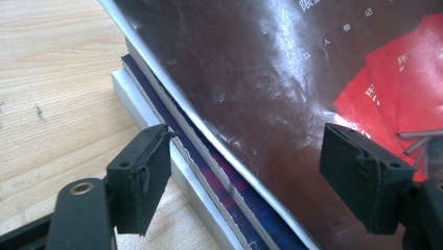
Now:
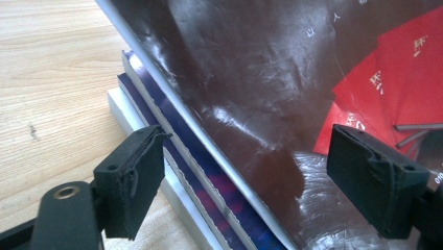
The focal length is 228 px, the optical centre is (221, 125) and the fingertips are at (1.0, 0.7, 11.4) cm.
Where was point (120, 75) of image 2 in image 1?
[124, 56]
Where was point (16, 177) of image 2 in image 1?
[25, 156]
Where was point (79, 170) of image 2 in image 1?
[86, 150]
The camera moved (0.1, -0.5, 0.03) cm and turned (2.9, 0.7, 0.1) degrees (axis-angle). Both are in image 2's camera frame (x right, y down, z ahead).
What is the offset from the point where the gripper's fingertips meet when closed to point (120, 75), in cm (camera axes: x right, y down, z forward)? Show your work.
In image 1: (124, 56)
Lens distortion: small
Without the rotation = (124, 56) rotated by (-2.9, -0.7, -0.1) degrees = (122, 68)
Parallax in y = 68 - 75 = -7 px, too small to triangulate
Depth by eye ≈ 16.4 cm
Right of the camera = (x - centre x) * depth / focal length = (120 - 221) * 16.4 / 228 = -7.3 cm
Down from the camera = (y - centre y) * depth / focal length = (75 - 125) * 16.4 / 228 = -3.6 cm
From the fingertips = (right, down, depth) - fingertips = (-7.3, -3.6, 16.4) - (1.0, 0.7, 11.4) = (-8.3, -4.3, 5.0) cm
Between the fingers? no
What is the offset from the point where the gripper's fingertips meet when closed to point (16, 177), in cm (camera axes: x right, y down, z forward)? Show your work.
In image 1: (25, 156)
Lens distortion: small
Without the rotation = (25, 156) rotated by (-2.9, -0.7, -0.1) degrees = (19, 169)
Parallax in y = 169 - 177 = -8 px, too small to triangulate
Depth by eye ≈ 13.2 cm
Right of the camera ≈ -12.1 cm
Down from the camera ≈ 3.1 cm
From the fingertips = (right, down, depth) - fingertips = (-12.1, 3.1, 13.2) - (1.0, 0.7, 11.4) = (-13.1, 2.4, 1.8) cm
Between the fingers? no
